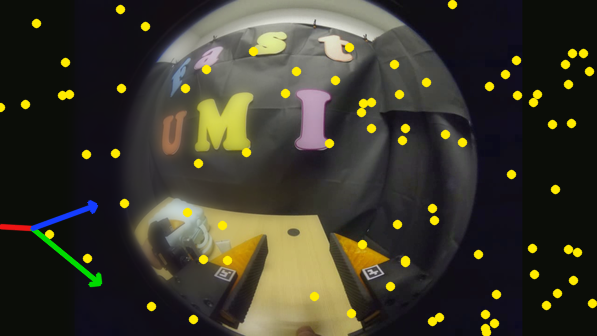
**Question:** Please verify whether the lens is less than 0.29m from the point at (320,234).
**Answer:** no

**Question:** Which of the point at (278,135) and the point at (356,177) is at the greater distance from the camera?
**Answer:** the point at (356,177)

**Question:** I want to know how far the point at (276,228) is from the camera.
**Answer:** approx. 0.62m

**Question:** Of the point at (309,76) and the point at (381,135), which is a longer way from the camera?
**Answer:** the point at (381,135)

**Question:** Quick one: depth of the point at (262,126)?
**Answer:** approx. 0.61m

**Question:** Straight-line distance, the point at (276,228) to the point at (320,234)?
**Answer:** approx. 0.20m

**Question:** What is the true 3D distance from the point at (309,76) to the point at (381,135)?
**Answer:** approx. 0.54m

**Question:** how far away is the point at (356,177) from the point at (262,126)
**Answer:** approx. 0.56m

